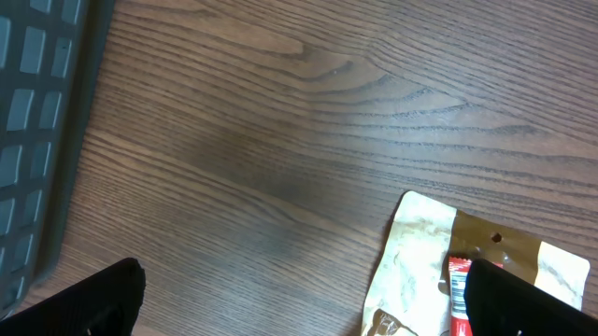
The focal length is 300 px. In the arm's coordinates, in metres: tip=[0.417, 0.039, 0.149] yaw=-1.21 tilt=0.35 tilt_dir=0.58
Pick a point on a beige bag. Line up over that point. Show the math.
Beige bag: pixel (425, 257)
Where the gripper would land: (314, 188)
Error right in the picture ≈ 0.090 m
Error up in the picture ≈ -0.052 m
Picture right, in the arm's axes = (cos(yaw), sin(yaw)) = (cos(-1.21), sin(-1.21)) = (0.353, -0.936)
Picture up, in the arm's axes = (-sin(yaw), cos(yaw)) = (0.936, 0.353)
Move = error right × picture right + error up × picture up = 0.090 × (0.353, -0.936) + (-0.052) × (0.936, 0.353) = (-0.017, -0.103) m
New position = tip + move = (0.417, 0.039) + (-0.017, -0.103) = (0.400, -0.064) m
Length of the move = √((-0.017)² + (-0.103)²) = 0.104 m
Already lined up (within 0.02 m)? 0.104 ≥ 0.02, so no
